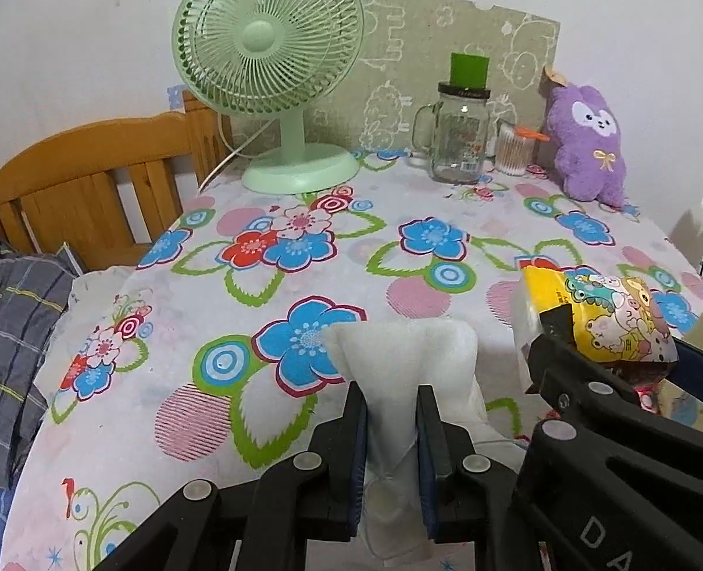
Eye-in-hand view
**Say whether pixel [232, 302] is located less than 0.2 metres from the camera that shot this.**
No

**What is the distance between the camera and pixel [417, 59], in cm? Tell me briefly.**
Pixel [417, 59] lies at roughly 48.5 centimetres from the camera.

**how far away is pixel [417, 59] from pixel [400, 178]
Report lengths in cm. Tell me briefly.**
Between pixel [400, 178] and pixel [417, 59], the distance is 21.6 centimetres.

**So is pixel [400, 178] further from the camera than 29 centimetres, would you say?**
Yes

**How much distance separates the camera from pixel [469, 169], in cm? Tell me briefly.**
Pixel [469, 169] lies at roughly 45.1 centimetres from the camera.

